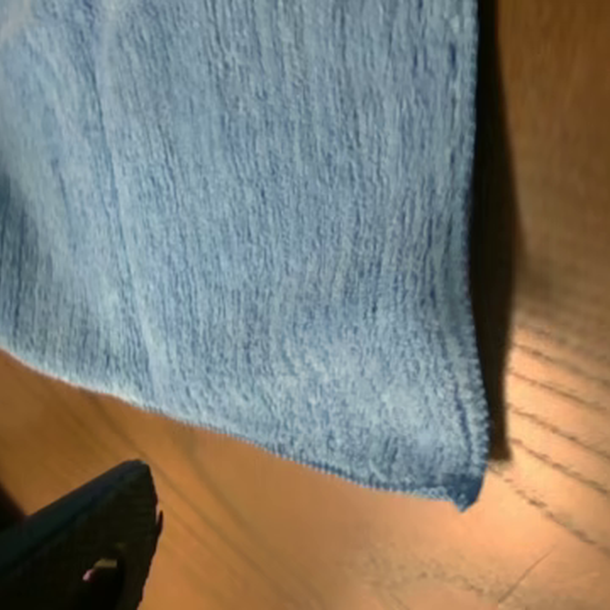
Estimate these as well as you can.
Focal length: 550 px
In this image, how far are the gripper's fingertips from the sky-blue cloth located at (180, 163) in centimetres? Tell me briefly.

Estimated at 12.9 centimetres.

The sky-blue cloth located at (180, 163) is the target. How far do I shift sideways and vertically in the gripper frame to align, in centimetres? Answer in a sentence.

Shift 6.5 centimetres left and 3.9 centimetres up.

